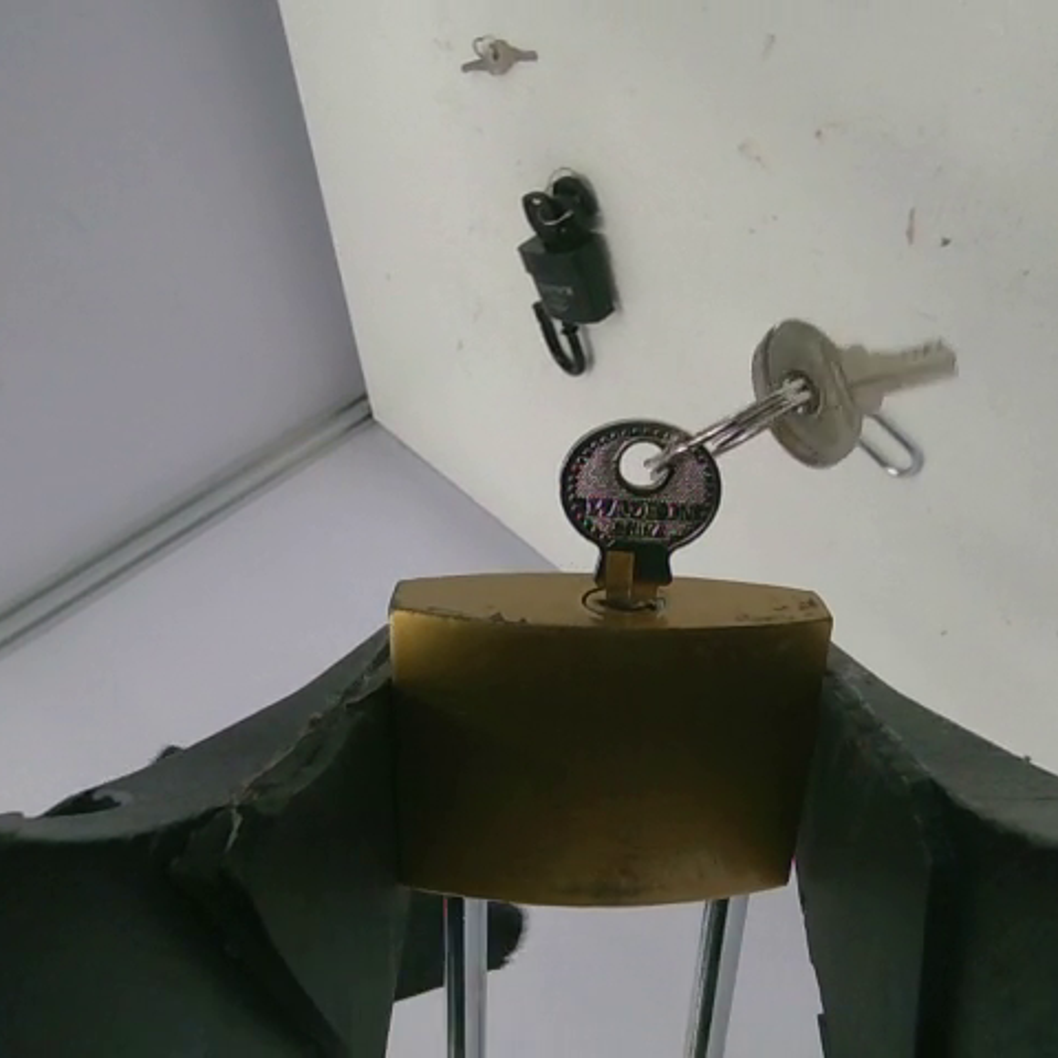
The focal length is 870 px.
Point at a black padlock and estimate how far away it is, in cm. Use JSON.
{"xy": [565, 254], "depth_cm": 50.0}
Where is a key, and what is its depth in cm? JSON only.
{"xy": [642, 519], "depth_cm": 11.7}
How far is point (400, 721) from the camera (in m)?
0.112
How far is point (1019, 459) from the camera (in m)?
0.399
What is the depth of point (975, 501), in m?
0.431
